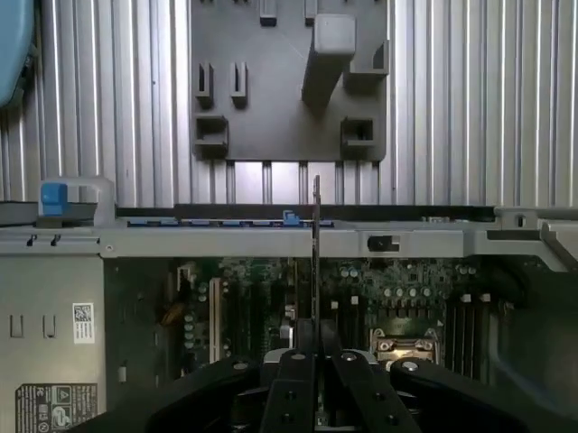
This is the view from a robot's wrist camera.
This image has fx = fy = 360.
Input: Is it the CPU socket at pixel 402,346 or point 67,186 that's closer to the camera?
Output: Point 67,186.
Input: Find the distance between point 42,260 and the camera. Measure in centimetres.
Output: Approx. 21.4 cm.
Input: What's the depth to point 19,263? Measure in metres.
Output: Approx. 0.214 m.
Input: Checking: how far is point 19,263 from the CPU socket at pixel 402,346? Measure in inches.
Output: Approx. 13.4 in.
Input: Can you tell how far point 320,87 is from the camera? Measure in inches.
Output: Approx. 12.8 in.
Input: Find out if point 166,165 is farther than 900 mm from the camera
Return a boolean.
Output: False
